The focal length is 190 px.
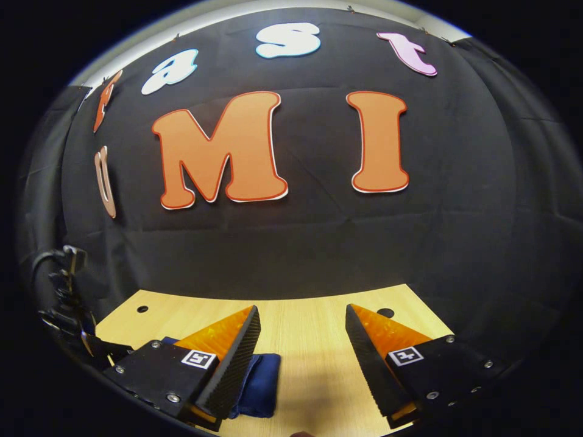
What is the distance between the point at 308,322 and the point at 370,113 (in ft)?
2.041

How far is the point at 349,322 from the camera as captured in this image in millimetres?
115

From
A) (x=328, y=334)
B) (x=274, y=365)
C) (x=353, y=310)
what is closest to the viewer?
(x=353, y=310)

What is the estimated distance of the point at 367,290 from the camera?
516 mm

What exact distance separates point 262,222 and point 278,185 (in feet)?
0.349

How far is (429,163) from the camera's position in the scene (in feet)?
1.147

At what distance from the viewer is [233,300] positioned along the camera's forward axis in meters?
0.545

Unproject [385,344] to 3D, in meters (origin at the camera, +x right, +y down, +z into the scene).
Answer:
(0.051, 0.076, 0.065)

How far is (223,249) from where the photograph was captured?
1.514 ft

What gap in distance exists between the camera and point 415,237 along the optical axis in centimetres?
43.3

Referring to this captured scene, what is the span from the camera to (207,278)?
0.503 m

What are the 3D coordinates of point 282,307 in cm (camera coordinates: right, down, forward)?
(-2.8, 30.6, 50.5)

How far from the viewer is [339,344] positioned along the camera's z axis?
1.058 ft

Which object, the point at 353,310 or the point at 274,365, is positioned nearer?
the point at 353,310

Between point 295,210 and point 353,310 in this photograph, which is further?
point 295,210

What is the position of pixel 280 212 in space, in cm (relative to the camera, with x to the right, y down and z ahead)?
(-2.5, -1.7, 42.0)

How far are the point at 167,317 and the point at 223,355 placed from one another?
587 mm

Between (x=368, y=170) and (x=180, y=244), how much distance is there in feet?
1.780

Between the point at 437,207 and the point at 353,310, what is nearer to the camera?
the point at 353,310

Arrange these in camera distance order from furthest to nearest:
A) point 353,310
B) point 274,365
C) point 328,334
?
point 328,334 > point 274,365 > point 353,310

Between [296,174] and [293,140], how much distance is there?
0.085 metres

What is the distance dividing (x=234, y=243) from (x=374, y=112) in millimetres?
507

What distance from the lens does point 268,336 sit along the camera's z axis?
1.221 ft
